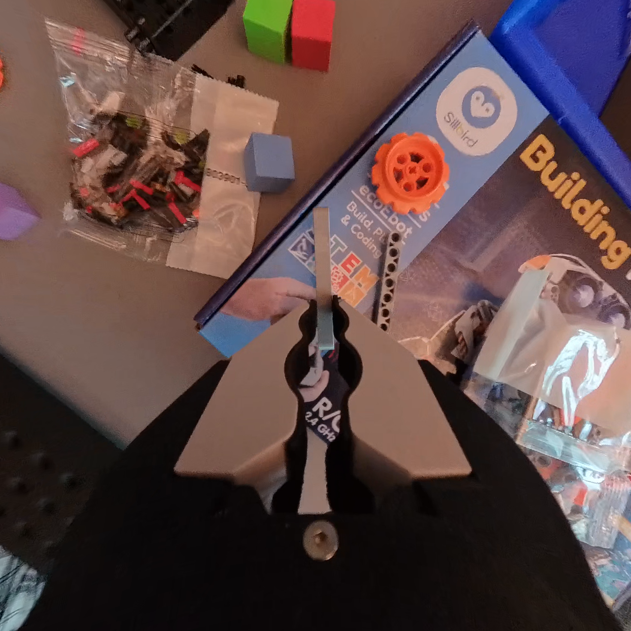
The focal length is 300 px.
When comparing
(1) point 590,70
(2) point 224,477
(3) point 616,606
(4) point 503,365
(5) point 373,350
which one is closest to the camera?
(2) point 224,477

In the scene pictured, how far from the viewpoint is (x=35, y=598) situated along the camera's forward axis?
1.054ft

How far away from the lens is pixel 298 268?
0.545ft

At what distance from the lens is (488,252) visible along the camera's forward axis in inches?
6.71

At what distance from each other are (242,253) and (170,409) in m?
0.155

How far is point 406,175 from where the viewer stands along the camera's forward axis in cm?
15.7

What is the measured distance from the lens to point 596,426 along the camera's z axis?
142 mm

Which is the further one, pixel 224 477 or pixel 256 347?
pixel 256 347

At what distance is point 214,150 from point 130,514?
0.213 m

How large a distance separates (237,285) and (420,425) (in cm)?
12.4

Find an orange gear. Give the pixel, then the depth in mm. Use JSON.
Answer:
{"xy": [410, 173], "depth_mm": 161}

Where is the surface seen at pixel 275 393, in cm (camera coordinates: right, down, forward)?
(-1.1, 2.1, 8.2)

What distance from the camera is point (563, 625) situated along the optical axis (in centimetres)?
3.8

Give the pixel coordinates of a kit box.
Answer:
[510, 283]

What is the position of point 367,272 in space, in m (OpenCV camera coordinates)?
(0.029, -0.023, 0.168)

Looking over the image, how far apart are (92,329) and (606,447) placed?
315 mm

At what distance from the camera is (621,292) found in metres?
0.175

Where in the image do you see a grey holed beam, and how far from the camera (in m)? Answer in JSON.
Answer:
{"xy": [389, 279], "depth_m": 0.163}

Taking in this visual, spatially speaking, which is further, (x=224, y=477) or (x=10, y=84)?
(x=10, y=84)

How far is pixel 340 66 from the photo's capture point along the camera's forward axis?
8.69 inches

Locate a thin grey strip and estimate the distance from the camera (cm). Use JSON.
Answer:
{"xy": [322, 267], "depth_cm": 15.5}
